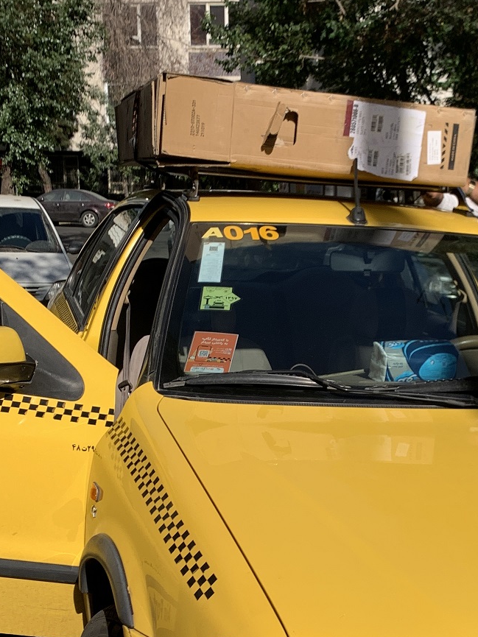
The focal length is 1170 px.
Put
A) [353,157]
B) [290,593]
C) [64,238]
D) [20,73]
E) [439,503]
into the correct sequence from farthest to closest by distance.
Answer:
[20,73], [64,238], [353,157], [439,503], [290,593]

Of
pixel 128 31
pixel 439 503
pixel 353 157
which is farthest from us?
pixel 128 31

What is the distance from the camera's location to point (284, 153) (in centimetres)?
410

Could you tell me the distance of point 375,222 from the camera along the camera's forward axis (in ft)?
12.8

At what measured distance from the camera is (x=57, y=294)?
19.0 ft

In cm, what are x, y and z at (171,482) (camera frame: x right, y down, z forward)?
(-16, 38, 266)

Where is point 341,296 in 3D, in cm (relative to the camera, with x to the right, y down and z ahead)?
(32, -7, 369)

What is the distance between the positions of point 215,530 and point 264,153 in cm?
196

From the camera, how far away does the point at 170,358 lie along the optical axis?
3.36 meters

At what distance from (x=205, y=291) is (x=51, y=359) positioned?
50cm

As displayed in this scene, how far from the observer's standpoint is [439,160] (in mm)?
4225

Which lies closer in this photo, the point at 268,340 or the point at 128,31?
the point at 268,340

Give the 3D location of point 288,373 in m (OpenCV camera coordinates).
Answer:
(0.14, 0.16, 3.28)

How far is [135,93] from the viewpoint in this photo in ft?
15.0

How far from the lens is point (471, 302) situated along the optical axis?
390 cm

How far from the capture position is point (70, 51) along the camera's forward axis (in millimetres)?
39738

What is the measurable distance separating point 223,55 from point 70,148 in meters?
7.86

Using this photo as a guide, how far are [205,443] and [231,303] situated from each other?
81cm

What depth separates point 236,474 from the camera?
262 cm

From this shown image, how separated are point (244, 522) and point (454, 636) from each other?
0.53 metres

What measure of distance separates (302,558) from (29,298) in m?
1.58

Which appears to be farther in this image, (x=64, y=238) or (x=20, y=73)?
(x=20, y=73)

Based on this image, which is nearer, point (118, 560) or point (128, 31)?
point (118, 560)
